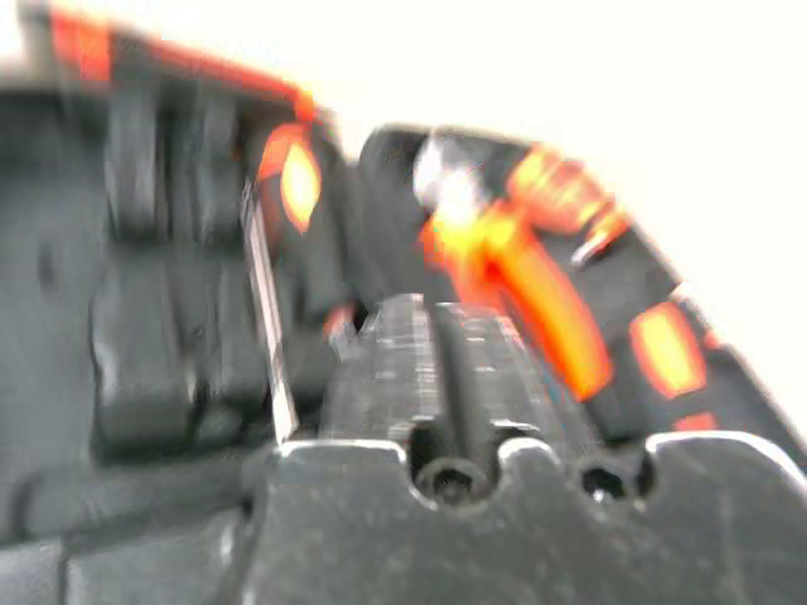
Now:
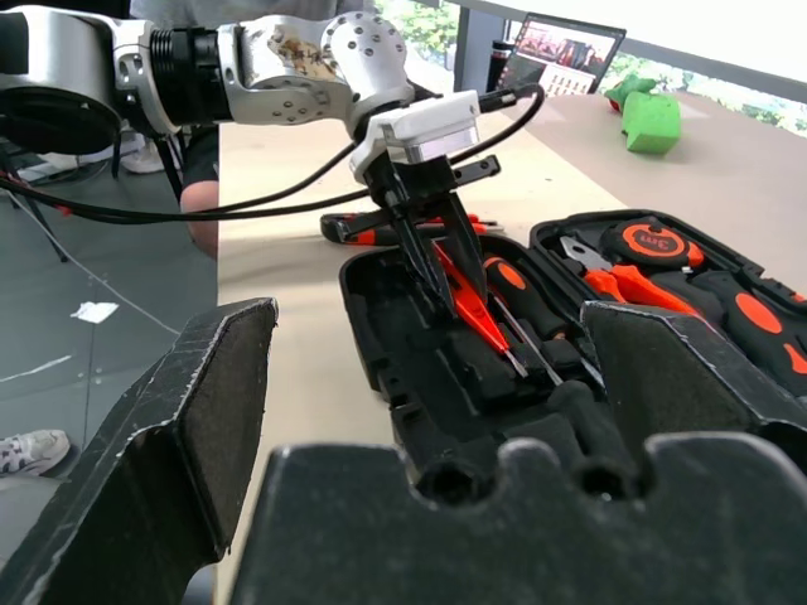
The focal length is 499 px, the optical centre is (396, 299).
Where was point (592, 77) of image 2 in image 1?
out of view
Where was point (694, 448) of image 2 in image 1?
on the gripper
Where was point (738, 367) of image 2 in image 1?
on the gripper
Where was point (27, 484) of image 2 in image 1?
out of view
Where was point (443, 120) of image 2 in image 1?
out of view
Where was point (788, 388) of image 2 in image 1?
hidden
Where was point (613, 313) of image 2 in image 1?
on the gripper
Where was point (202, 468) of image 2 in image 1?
on the gripper
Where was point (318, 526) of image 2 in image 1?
on the gripper
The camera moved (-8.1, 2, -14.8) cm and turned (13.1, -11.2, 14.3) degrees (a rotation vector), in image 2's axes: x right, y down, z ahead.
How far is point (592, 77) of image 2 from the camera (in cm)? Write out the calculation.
In image 1: out of view, so can't triangulate
Depth by eye ≈ 93.7 cm
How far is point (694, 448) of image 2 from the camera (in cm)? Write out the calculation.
In image 1: it moves with the camera, so can't triangulate
Depth by eye ≈ 5.0 cm
